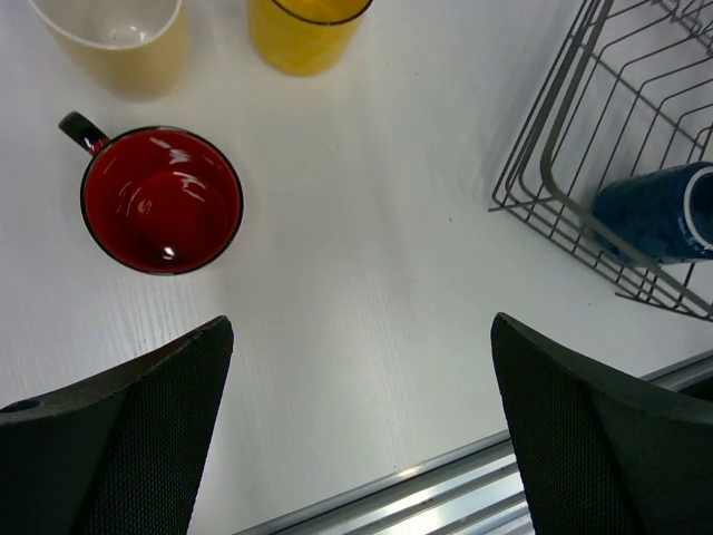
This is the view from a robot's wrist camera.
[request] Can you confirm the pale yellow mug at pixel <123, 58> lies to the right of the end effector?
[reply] No.
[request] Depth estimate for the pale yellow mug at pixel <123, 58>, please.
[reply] About 246 millimeters from the camera.
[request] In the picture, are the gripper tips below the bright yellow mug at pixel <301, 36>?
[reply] Yes.
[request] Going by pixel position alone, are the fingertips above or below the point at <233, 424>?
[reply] In the image, the fingertips are above the point at <233, 424>.
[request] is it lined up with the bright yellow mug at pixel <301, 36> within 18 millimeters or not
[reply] No.
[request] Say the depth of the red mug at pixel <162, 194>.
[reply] Approximately 324 millimeters.
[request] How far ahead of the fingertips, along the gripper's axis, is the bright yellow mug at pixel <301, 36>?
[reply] Still 236 millimeters.
